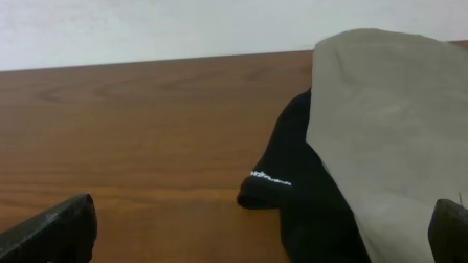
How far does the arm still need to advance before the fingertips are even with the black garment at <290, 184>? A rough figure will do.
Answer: Roughly 18 centimetres ahead of the tips.
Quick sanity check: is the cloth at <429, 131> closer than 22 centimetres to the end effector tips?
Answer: no
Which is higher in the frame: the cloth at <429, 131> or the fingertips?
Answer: The cloth at <429, 131> is higher in the frame.
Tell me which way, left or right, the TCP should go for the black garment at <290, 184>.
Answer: Confirmed: right.
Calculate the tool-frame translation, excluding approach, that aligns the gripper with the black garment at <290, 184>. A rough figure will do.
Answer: You'd move 2 centimetres to the right and 13 centimetres down.
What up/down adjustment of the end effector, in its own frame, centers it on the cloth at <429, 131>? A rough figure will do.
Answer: The up/down move of the end effector in its own frame that lines it up with the cloth at <429, 131> is 11 centimetres down.
